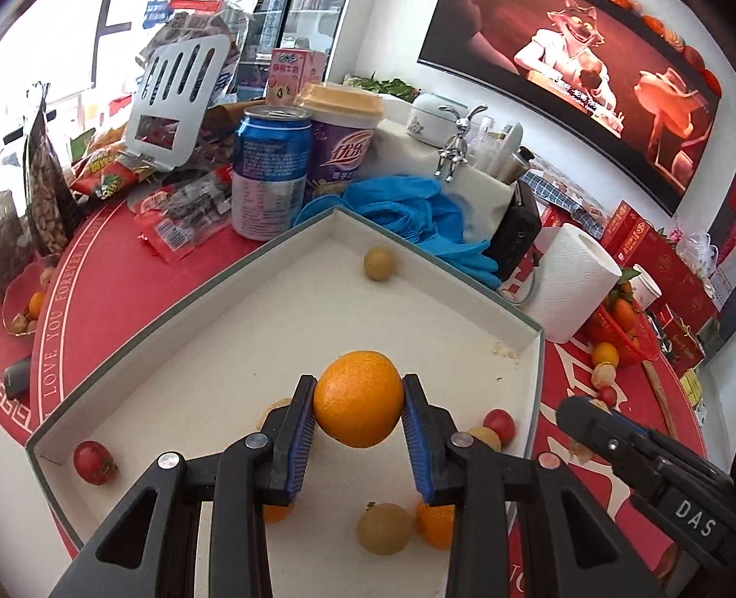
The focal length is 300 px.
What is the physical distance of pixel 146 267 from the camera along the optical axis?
195 millimetres

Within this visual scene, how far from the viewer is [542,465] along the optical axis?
0.202 feet

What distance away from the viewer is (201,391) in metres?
0.143

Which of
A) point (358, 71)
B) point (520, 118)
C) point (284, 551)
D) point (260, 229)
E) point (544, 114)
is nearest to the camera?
point (284, 551)

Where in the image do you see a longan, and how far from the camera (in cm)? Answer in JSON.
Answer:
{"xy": [380, 264], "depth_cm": 23.4}

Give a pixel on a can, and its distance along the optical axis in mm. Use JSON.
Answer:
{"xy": [270, 172], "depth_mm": 200}

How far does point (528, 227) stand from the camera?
25.6 cm

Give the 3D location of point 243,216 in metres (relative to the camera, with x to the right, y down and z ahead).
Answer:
(-0.103, -0.069, 0.226)

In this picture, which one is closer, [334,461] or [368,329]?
[334,461]

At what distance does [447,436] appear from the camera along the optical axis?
0.266 feet

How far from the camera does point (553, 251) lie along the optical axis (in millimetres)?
241

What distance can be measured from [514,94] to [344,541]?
193.8 centimetres

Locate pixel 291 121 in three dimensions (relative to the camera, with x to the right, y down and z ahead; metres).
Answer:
(-0.054, -0.130, 0.184)

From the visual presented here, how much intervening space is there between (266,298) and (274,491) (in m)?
0.156

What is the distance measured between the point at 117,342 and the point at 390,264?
213mm

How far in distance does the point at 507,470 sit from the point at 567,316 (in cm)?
23.5

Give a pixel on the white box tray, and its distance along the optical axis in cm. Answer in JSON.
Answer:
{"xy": [287, 317], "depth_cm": 19.6}

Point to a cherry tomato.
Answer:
(93, 462)

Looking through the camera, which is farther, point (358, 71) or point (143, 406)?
point (358, 71)

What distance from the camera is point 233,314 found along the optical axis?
18.5cm

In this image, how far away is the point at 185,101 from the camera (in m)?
0.184

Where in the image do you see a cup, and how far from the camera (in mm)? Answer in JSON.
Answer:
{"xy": [343, 143], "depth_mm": 229}
